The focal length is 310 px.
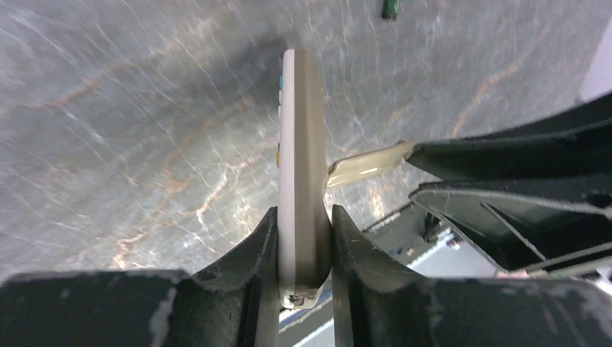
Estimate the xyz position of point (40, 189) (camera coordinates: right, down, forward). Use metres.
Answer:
(-0.134, 0.008, 0.153)

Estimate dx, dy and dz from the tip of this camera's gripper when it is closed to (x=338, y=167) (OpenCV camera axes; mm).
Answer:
(15, -22, 6)

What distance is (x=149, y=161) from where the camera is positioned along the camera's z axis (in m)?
0.177

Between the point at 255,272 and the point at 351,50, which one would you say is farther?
the point at 351,50

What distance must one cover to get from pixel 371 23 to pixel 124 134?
173 mm

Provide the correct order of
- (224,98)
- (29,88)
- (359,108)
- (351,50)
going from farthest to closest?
1. (359,108)
2. (351,50)
3. (224,98)
4. (29,88)

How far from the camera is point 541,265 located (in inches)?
6.77

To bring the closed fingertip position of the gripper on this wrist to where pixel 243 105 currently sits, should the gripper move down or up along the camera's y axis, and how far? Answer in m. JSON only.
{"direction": "up", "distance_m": 0.061}

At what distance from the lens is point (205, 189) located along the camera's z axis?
0.672 ft

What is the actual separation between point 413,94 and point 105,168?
240 mm

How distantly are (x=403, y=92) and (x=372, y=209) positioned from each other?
0.121m

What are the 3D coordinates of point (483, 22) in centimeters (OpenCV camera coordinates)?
(16.0, -14.2, 28.7)

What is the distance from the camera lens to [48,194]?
156 mm

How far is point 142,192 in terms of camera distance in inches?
7.17

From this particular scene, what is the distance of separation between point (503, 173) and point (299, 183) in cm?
13.7

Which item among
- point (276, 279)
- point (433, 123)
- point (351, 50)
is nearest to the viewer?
point (276, 279)

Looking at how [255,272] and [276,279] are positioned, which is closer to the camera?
[255,272]

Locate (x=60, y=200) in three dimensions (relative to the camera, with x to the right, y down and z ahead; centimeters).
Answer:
(-13.0, 1.3, 16.0)

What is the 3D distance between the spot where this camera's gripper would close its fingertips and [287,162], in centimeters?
3.2

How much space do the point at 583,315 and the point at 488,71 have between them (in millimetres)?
364

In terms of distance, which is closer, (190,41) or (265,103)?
(190,41)

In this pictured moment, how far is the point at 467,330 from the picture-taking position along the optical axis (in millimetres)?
30

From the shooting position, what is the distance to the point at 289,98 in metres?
0.148

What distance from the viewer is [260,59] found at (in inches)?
7.31

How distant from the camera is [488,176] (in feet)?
0.623

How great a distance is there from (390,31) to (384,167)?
118 millimetres

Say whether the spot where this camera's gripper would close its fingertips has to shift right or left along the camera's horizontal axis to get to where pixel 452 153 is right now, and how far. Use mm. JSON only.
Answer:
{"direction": "right", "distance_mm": 84}
